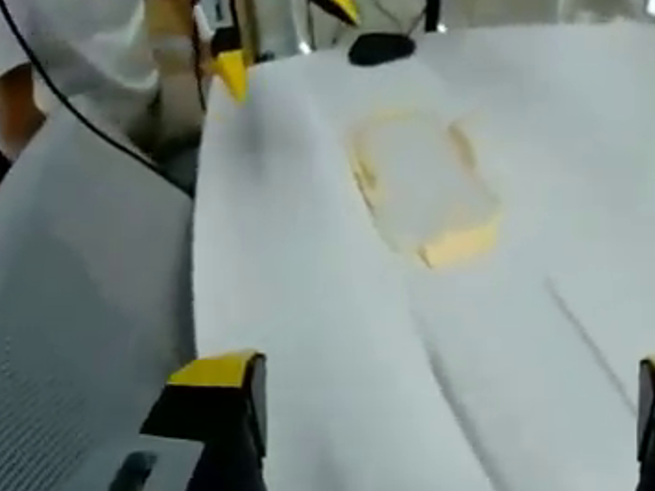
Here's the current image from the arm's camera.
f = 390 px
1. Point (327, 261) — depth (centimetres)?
31.8
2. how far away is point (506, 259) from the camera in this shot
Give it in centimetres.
28.6
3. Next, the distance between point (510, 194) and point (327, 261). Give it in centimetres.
17.4
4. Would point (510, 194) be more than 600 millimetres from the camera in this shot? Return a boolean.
false
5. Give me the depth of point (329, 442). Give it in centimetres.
23.4
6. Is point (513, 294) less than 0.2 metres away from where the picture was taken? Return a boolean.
false
